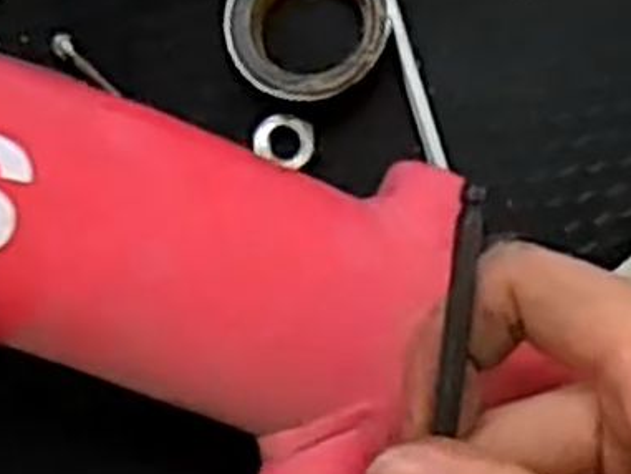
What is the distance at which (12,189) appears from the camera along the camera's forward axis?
251 millimetres

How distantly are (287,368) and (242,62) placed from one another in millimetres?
94

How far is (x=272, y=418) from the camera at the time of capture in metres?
0.281

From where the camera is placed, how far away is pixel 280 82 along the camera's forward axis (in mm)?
331

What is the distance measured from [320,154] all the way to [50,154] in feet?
0.332

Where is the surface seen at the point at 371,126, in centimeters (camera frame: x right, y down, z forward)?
(1.5, -3.0, 33.6)

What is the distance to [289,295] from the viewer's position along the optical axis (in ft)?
0.910

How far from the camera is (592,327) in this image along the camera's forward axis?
22.8cm

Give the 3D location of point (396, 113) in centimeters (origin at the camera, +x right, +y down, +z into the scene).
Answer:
(2.2, -3.3, 33.5)

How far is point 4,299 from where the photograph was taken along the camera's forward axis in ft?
0.832

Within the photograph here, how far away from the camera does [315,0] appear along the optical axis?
348mm

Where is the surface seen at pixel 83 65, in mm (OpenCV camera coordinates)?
(-66, -49, 351)

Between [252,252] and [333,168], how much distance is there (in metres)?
0.070

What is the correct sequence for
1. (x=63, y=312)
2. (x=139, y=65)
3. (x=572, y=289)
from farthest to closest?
(x=139, y=65) → (x=63, y=312) → (x=572, y=289)

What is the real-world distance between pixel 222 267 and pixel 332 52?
9.5 cm

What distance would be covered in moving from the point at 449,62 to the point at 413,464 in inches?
5.28

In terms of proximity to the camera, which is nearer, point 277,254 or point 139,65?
point 277,254

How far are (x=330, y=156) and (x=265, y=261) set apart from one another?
70 millimetres

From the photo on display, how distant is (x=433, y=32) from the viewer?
336 millimetres

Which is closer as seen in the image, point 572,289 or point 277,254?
point 572,289

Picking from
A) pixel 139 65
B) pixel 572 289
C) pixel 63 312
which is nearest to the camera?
pixel 572 289

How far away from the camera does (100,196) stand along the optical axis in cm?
25.9
